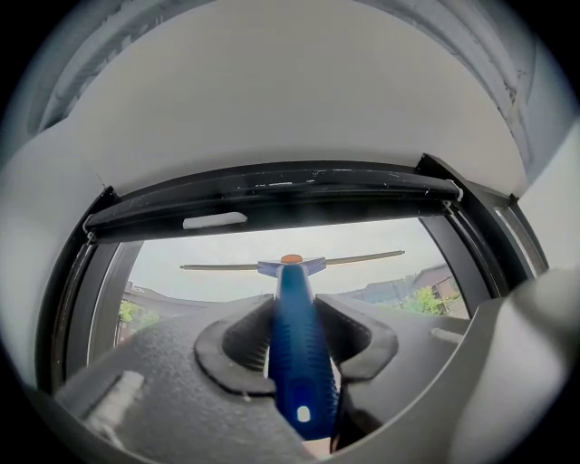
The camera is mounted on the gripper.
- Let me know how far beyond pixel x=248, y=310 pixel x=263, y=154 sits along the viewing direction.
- 16.6 centimeters.
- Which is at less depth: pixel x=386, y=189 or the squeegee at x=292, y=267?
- The squeegee at x=292, y=267.
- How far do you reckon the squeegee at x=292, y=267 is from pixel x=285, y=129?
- 22.0 centimeters.
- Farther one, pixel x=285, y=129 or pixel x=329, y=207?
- Pixel x=285, y=129.
